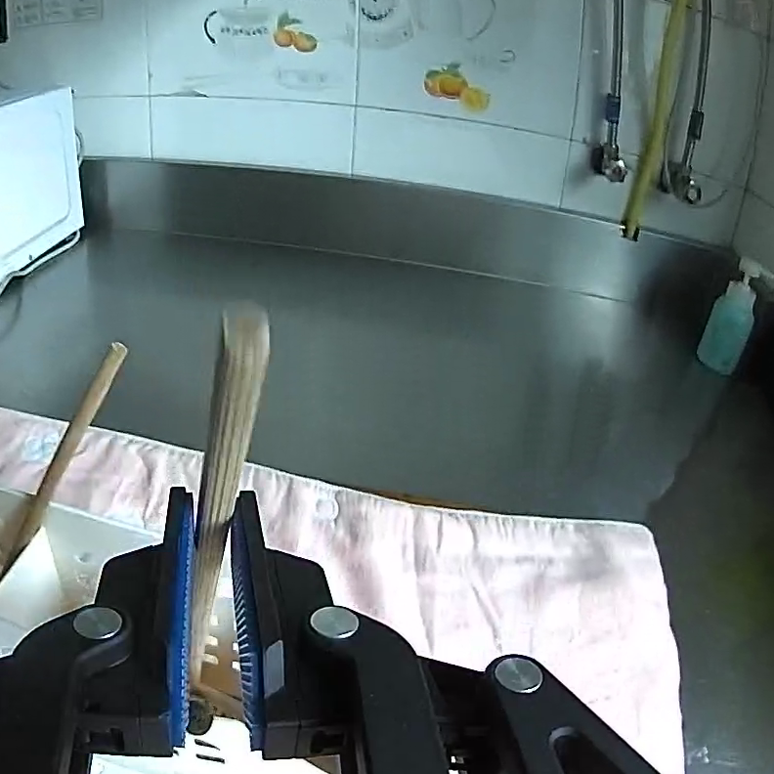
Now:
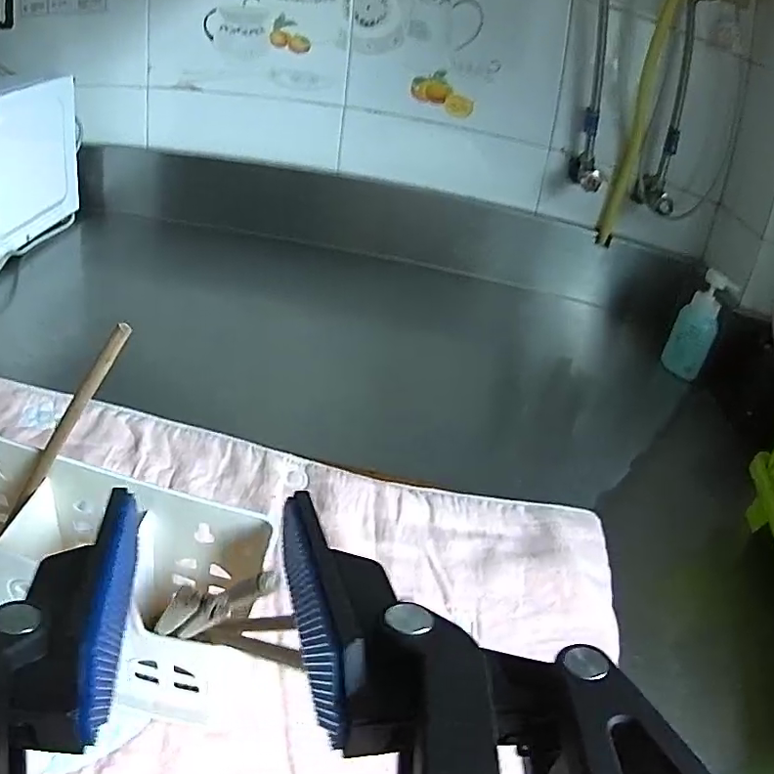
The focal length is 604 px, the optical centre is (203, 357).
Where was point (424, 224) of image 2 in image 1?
[444, 225]
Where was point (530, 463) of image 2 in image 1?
[573, 476]
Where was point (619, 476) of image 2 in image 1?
[665, 484]
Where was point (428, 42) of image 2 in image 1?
[438, 34]
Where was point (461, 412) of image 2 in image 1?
[498, 424]
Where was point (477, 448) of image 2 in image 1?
[517, 462]
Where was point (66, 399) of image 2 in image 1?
[64, 431]
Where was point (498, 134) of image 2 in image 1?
[517, 127]
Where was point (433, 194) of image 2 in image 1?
[452, 194]
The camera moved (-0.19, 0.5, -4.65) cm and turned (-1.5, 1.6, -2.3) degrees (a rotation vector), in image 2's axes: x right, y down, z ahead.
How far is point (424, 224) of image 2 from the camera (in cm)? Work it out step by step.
Match in image 1: (444, 225)
Lens distortion: too large to triangulate
Depth by eye ≈ 90.6 cm
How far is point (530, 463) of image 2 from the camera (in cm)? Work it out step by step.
Match in image 1: (573, 476)
Lens distortion: too large to triangulate
Depth by eye ≈ 54.2 cm
